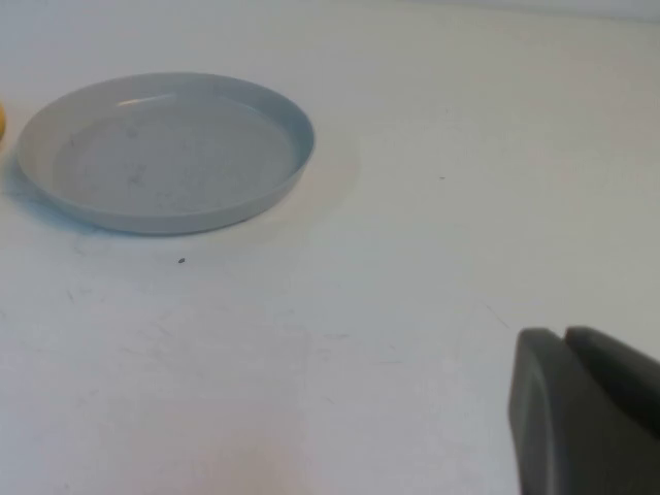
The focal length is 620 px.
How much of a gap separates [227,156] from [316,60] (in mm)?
203

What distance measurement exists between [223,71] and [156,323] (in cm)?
31.2

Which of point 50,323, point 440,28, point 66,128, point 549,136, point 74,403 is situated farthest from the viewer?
point 440,28

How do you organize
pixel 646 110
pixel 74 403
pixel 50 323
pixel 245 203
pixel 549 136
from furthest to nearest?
pixel 646 110 > pixel 549 136 > pixel 245 203 > pixel 50 323 > pixel 74 403

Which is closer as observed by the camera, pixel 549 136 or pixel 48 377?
pixel 48 377

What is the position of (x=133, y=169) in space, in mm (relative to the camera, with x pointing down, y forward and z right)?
(-57, 418, -126)

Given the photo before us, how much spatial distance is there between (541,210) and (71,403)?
1.047ft

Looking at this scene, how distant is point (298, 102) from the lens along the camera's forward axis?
20.66 inches

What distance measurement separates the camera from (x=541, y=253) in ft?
1.29

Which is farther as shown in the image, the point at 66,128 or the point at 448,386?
the point at 66,128

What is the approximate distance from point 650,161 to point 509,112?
0.12 m

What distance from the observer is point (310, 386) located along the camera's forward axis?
295 millimetres

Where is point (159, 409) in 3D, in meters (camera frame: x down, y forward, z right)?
(0.069, 0.277, -0.072)

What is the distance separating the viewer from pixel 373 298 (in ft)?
1.14

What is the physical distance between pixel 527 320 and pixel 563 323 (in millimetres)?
20

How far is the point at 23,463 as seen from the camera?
9.89 inches

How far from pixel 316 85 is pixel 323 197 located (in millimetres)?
177

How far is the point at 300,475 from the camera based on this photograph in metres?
0.26

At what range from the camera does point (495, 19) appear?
748 millimetres

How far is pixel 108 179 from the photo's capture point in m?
0.41

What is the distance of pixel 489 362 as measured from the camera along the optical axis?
0.32m

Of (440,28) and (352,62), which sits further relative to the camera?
(440,28)

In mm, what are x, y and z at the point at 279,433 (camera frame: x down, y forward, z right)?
(79, 273, -18)
